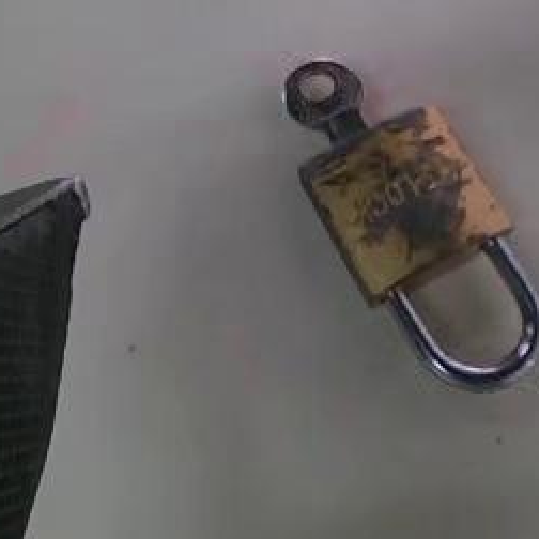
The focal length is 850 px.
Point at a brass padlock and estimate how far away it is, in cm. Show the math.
Position in the image: (405, 206)
Opposite edges: (324, 60), (508, 383)
Apparent size = √((508 − 324)² + (383 − 60)²) = 372 px
Real size ≈ 5.5 cm
Depth = focal length × real size ÷ apparent size = 850 × 5.5 ÷ 372 = 12.6 cm
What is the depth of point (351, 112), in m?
0.128
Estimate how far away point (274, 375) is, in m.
0.111
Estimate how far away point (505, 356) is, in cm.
11.2
